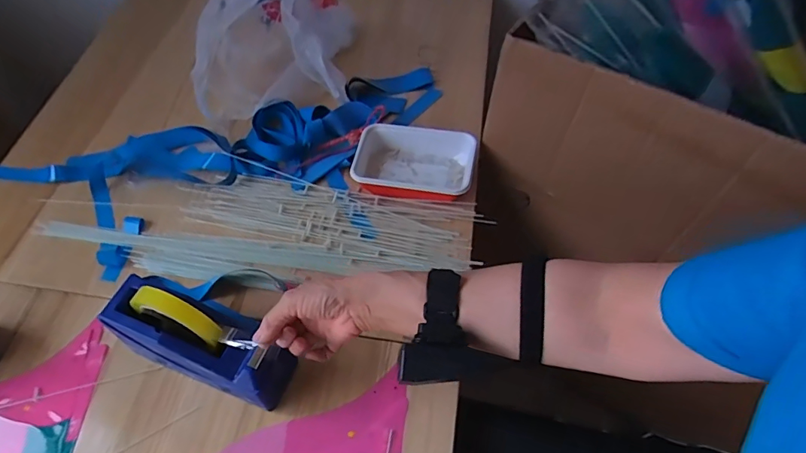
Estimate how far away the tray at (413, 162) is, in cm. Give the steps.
Edges: (352, 158), (473, 172)
True size ≈ 17.8 cm
Size in the image = sqrt((473 - 352)^2 + (172 - 158)^2) = 122 px
Focal length ≈ 460 px
Depth = focal length * true size / size in the image = 460 * 17.8 / 122 = 67.1 cm
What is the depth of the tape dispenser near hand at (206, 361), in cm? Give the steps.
Edges: (110, 299), (291, 379)
True size ≈ 22.3 cm
Size in the image = sqrt((291 - 110)^2 + (379 - 299)^2) = 198 px
Depth = focal length * true size / size in the image = 460 * 22.3 / 198 = 51.8 cm
